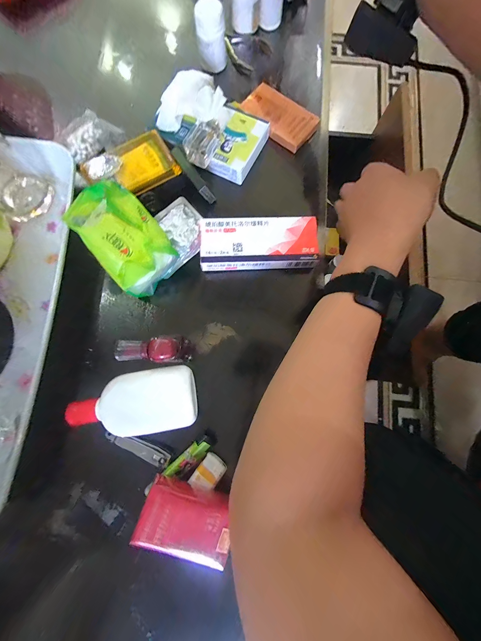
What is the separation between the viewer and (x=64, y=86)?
0.48 meters

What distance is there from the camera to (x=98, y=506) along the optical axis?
246 mm

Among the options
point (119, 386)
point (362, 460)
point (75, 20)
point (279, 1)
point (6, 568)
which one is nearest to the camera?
point (362, 460)

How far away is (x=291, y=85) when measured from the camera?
44.7cm

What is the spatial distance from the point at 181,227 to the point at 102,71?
490mm

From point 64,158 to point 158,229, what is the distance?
0.17 m

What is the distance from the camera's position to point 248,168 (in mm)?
295

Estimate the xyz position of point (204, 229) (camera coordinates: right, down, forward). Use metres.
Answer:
(-0.041, -0.104, 0.271)

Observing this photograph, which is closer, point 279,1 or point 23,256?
point 23,256

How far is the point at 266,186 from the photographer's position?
479 millimetres

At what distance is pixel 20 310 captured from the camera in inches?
11.01

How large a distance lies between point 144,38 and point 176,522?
0.79 metres

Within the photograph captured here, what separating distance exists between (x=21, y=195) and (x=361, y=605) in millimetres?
490

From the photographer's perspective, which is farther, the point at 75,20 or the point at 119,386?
the point at 75,20

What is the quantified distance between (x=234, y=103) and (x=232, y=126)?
0.05 meters

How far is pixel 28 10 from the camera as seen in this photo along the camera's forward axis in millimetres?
405

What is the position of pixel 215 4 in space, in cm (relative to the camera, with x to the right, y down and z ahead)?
(-3.2, -40.1, 29.8)

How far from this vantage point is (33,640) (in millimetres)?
233

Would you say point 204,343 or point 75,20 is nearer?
point 204,343

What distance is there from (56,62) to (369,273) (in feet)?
2.31

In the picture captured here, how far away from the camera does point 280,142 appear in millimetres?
320

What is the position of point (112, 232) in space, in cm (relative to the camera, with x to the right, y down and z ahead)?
(-12.9, -9.0, 23.8)

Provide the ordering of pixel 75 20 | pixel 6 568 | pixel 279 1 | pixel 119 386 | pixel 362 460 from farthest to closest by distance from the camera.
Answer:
pixel 75 20
pixel 279 1
pixel 6 568
pixel 119 386
pixel 362 460
